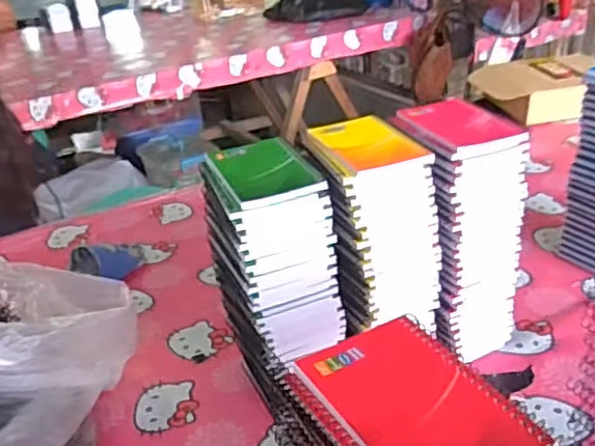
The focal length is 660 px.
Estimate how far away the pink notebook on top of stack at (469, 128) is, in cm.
69.4
